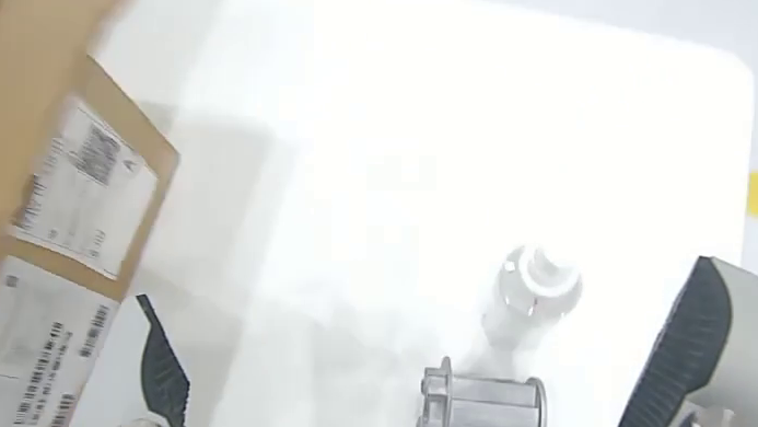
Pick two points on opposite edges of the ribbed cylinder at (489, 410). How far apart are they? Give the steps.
True size ~ 6.7 cm
Edge pixels: (420, 410), (546, 410)
Size in pixels = 546 - 420 = 126 px
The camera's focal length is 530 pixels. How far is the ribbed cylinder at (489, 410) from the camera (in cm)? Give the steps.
Distance from the camera = focal length * true size / size in pixels = 530 * 6.7 / 126 = 28.2 cm
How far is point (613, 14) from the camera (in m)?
1.168
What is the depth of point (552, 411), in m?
0.318
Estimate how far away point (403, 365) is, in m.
0.328
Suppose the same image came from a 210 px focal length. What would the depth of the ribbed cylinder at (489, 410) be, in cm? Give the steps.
Distance from the camera = focal length * true size / size in pixels = 210 * 6.7 / 126 = 11.2 cm
